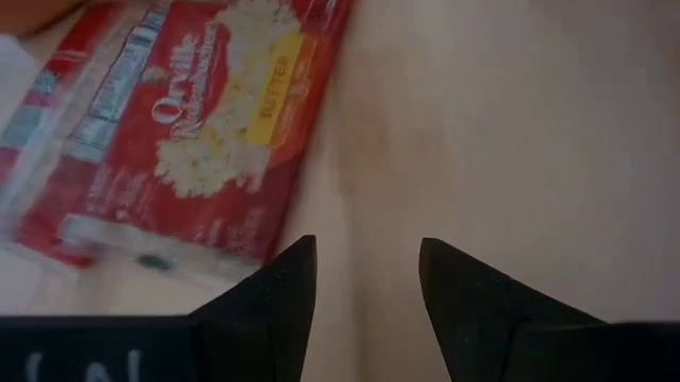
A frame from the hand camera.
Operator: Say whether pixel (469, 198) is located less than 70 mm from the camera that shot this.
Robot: No.
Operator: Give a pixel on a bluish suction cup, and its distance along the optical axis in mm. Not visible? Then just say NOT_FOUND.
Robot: NOT_FOUND
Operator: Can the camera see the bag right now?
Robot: Yes.
